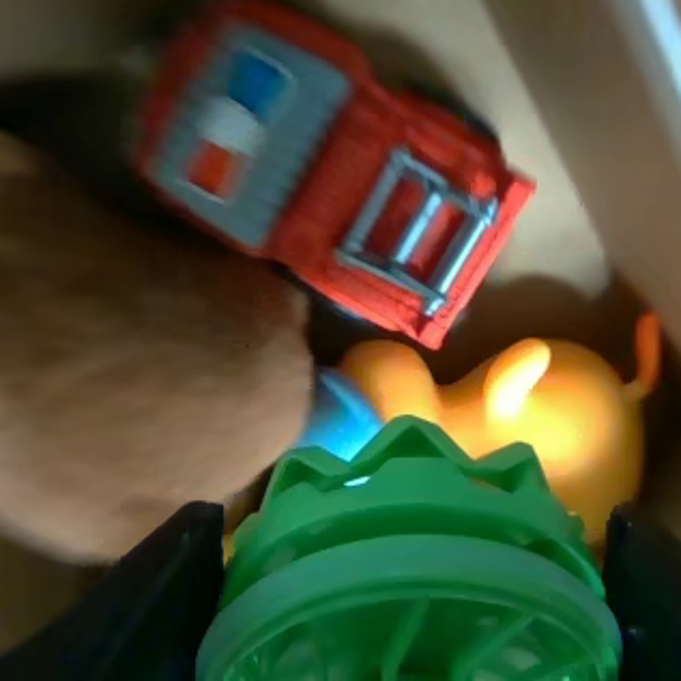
Operator: Between the red toy fire truck and the brown plush toy at pixel (x=63, y=351), which would min() with key set to pixel x return, the brown plush toy at pixel (x=63, y=351) or the red toy fire truck?
[1] the brown plush toy
[2] the red toy fire truck
Robot: [1]
Operator: If the box drawn around the green round toy at pixel (x=411, y=570) is expanded until it covers the brown plush toy at pixel (x=63, y=351) too, which vertical edge of the box stays where it was, the left or right one?
[1] right
[2] left
Robot: [1]
Operator: Suppose a leash fixed at the camera lets a toy go as far as the red toy fire truck at most. Could the toy get to the green round toy at pixel (x=411, y=570)?
[1] yes
[2] no
Robot: [1]
Operator: Would an on-camera flash light the red toy fire truck less strongly than the green round toy at pixel (x=411, y=570)?
[1] yes
[2] no
Robot: [1]
